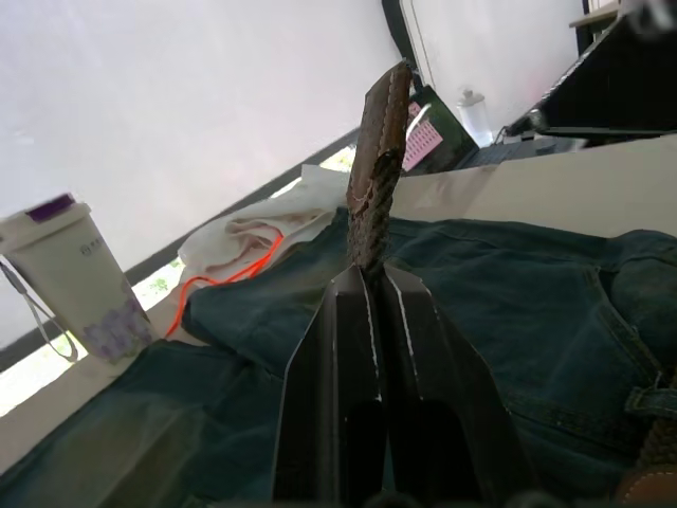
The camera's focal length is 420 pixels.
- viewer distance to the braided belt at (379,159): 9 cm.
- farther of the surface at (199,452) and the surface at (550,223): The surface at (550,223).
- the surface at (123,54) distance from lens: 75 cm.
- camera-to-surface at (570,321) distance: 25 cm.
- camera-nearest of the surface at (202,47) and the surface at (90,308): The surface at (90,308).
- the surface at (167,365) depth: 38 cm.
- distance the braided belt at (379,159) to the surface at (90,308): 40 cm.
- d(the surface at (123,54), the surface at (550,223)): 76 cm.
